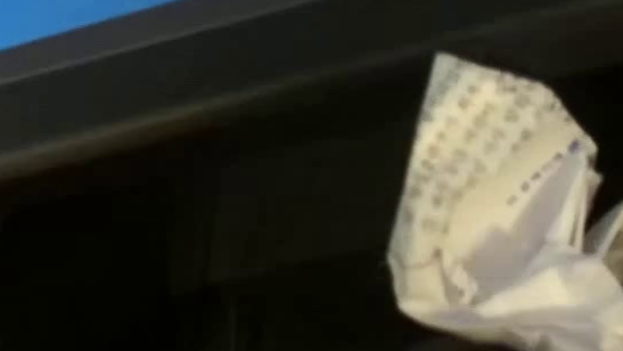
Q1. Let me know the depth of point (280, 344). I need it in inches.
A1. Roughly 21.6in from the viewpoint.

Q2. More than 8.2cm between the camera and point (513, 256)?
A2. yes

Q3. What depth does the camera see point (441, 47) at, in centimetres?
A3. 13.0cm.

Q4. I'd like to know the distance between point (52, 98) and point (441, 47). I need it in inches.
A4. About 2.8in, straight-line.

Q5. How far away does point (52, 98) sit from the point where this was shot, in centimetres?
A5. Estimated at 15.4cm.

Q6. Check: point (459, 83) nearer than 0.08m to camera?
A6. no

